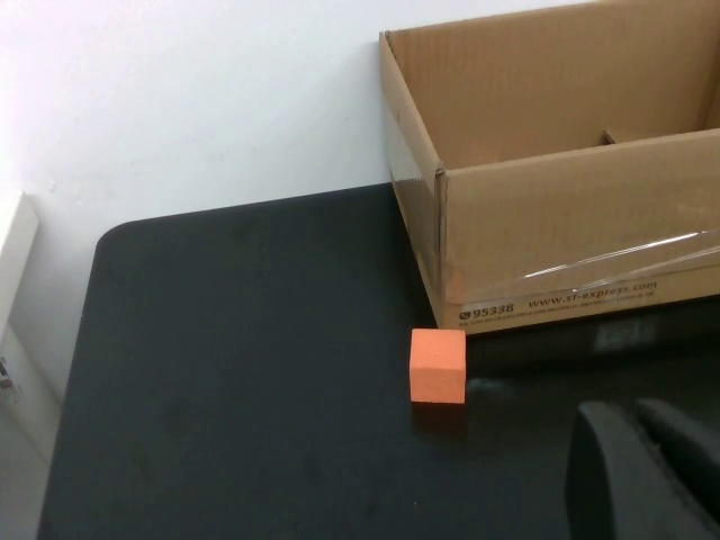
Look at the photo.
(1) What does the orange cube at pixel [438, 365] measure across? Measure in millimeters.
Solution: About 37 mm
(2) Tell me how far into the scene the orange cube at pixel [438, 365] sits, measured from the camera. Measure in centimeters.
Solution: About 45.0 cm
